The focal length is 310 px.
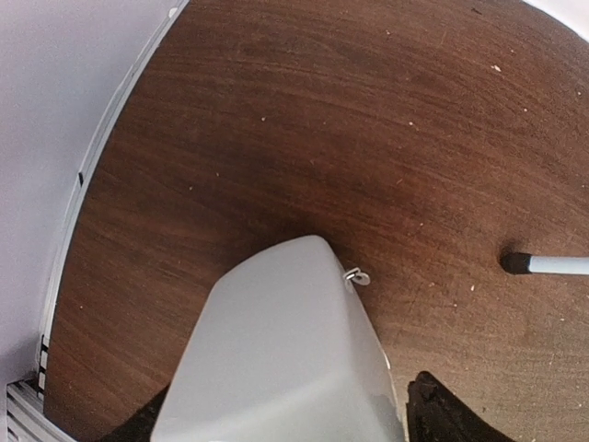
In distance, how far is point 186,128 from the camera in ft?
0.85

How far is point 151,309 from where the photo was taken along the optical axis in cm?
23.8

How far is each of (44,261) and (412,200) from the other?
36.2 cm

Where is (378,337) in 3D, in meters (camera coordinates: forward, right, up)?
(0.231, 0.060, -0.085)

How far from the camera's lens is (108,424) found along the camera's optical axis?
22.3cm

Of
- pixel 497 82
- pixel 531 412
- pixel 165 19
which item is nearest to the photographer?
pixel 531 412

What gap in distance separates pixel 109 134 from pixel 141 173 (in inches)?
2.59

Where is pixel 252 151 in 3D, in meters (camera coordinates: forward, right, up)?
(0.255, -0.042, 0.067)

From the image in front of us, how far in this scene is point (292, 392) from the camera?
75mm

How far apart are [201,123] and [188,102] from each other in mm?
30

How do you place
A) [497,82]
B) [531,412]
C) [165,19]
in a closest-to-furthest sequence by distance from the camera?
[531,412] < [497,82] < [165,19]

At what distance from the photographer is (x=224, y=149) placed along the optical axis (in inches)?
10.07

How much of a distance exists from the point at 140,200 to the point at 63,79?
0.16 meters

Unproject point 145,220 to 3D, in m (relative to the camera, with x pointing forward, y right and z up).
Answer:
(0.249, -0.138, 0.009)

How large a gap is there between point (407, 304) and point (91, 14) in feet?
1.35

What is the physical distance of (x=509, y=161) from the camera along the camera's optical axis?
0.25 metres

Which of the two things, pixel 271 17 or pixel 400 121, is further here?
pixel 271 17

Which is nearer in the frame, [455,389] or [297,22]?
[455,389]

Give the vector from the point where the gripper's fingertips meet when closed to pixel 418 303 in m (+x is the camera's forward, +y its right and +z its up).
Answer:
(0.141, 0.092, -0.006)

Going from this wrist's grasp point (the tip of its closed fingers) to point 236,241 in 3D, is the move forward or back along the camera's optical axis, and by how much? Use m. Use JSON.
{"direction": "forward", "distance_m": 0.151}

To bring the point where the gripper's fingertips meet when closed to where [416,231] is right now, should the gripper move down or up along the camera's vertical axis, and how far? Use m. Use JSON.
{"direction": "up", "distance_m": 0.052}

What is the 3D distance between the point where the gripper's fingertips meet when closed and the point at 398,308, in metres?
0.16

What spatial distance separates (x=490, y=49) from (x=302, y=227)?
29.8cm

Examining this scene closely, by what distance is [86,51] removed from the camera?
0.23m

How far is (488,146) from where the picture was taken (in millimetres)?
250

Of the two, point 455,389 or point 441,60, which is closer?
point 455,389

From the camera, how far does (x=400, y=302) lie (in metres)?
0.23
